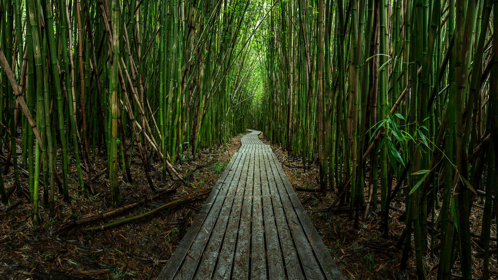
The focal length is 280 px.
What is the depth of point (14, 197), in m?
2.94
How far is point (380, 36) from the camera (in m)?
2.71
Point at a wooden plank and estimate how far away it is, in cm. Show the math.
Position in the image: (224, 223)
Edges: (204, 278), (251, 148)
Span in the image = √((251 - 204)² + (278 - 148)²) = 138 px
Actual span ≈ 167.8 cm
Distance = focal length × actual span / span in the image = 280 × 167.8 / 138 = 340.5 cm
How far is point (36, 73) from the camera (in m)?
2.60
